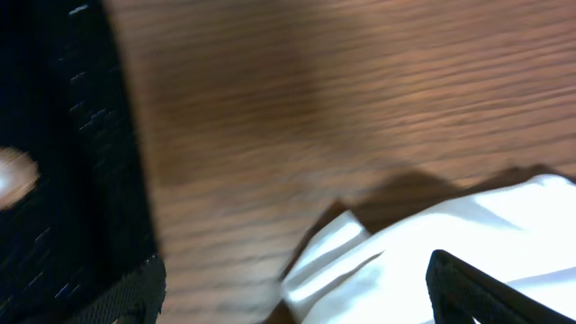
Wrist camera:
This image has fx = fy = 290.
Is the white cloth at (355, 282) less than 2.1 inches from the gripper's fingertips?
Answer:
nope
